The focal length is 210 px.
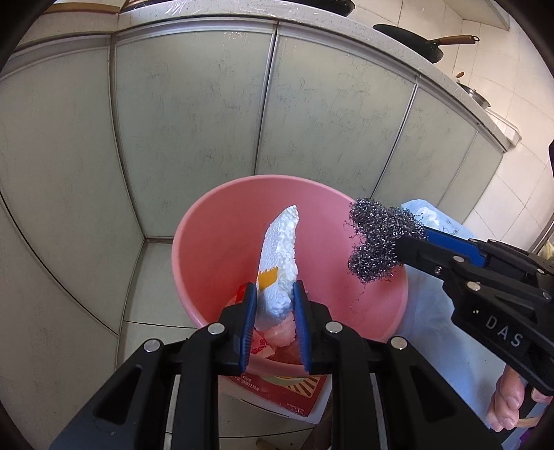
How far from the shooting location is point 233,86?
1.257 ft

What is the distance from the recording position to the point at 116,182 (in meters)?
0.446

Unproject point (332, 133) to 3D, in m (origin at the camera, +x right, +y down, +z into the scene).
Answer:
(0.148, -0.265, 0.498)

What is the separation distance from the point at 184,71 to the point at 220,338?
507 millimetres

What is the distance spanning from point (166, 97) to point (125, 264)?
48.2 cm

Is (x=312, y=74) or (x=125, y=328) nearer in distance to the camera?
(x=312, y=74)

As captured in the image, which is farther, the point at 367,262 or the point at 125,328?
the point at 125,328

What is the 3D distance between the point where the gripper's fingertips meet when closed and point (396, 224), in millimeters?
95

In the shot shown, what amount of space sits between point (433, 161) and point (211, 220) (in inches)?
29.95

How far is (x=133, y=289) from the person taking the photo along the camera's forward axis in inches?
22.41

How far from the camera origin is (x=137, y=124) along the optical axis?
39.5cm

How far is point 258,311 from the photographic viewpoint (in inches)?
4.67

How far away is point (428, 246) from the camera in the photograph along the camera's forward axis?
0.339 feet

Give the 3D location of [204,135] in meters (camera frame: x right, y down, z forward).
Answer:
(-0.172, -0.243, 0.459)

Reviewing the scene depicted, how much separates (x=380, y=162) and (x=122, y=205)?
2.554 feet

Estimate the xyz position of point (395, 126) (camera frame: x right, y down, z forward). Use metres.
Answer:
(0.341, -0.310, 0.483)

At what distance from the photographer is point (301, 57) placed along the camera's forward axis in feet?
1.136

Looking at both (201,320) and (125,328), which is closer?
(201,320)

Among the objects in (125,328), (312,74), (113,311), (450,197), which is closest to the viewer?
(312,74)

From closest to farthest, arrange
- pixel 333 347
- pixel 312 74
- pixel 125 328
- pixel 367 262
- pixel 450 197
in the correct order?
pixel 333 347, pixel 367 262, pixel 312 74, pixel 125 328, pixel 450 197

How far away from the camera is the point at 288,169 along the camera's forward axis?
0.565 meters

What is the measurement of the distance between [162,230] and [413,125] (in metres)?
0.881

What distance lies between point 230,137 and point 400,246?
0.471 m

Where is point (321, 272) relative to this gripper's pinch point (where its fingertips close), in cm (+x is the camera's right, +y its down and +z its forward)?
(7.3, 2.4, 19.8)

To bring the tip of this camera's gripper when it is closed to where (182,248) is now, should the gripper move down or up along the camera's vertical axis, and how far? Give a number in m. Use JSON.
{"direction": "up", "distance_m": 0.024}

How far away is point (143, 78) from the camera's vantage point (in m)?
0.315

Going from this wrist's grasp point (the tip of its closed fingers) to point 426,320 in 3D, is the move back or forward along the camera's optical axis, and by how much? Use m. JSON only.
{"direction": "forward", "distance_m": 0.027}
